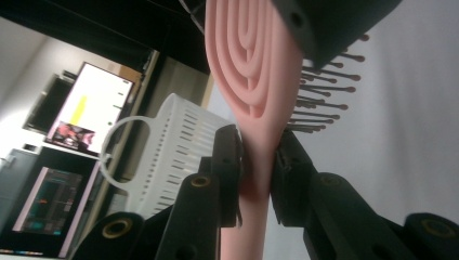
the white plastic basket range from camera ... 22.2 centimeters.
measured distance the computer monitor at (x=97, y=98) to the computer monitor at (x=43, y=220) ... 82.0 centimeters.
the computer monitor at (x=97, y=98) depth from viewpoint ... 163.2 centimeters.
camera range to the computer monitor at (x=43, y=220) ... 138.0 centimeters.
